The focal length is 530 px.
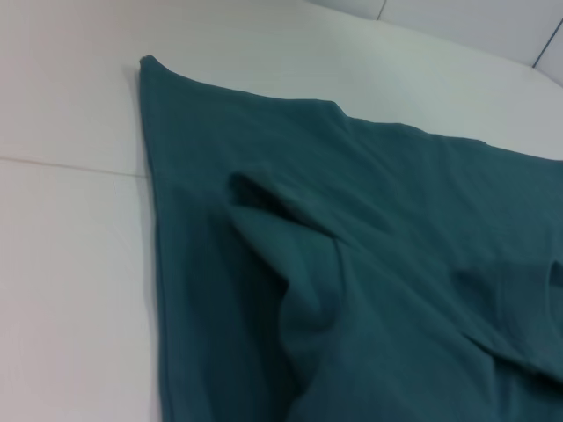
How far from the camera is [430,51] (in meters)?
0.897

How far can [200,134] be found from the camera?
15.53 inches

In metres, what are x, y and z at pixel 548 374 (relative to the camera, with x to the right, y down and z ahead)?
(0.154, 0.090, 0.305)

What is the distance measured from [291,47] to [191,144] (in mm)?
325

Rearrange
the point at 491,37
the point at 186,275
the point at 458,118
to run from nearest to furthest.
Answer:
the point at 186,275
the point at 458,118
the point at 491,37

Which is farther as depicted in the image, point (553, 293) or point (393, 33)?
point (393, 33)

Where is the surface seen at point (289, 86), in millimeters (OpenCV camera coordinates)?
(14, -131, 548)

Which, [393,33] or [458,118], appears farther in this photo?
[393,33]

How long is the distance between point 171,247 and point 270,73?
32.3cm

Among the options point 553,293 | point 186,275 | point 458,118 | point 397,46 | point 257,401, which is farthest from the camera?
point 397,46

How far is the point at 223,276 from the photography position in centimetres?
28.0

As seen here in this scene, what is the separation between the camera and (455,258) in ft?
1.240

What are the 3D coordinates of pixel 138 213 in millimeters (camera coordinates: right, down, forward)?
(-77, -1, 303)

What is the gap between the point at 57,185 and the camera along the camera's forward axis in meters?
0.299

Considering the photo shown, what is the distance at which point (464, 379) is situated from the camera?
0.278 m

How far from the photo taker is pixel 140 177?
0.332 meters

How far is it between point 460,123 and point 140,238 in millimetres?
475

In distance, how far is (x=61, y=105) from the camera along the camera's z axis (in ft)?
1.205

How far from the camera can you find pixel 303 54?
2.128ft

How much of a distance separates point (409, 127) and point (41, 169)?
0.366 m

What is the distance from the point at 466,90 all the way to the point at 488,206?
35.4 centimetres

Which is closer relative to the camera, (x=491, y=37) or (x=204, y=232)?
(x=204, y=232)

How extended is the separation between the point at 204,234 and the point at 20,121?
0.459 feet
